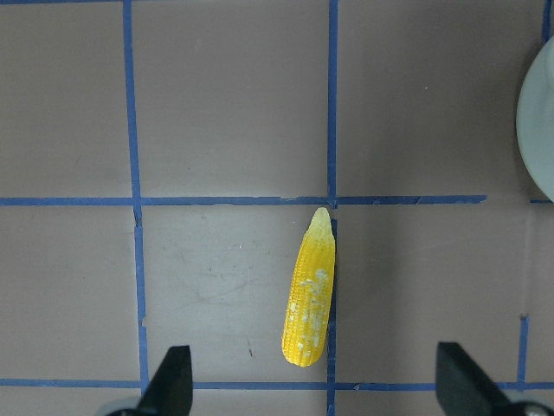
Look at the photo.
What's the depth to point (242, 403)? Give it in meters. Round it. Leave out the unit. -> 0.52
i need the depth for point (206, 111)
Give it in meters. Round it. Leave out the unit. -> 0.48
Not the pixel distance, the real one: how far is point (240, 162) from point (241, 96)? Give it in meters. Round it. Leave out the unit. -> 0.08
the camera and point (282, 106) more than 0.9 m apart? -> No
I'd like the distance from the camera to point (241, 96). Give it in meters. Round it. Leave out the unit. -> 0.48
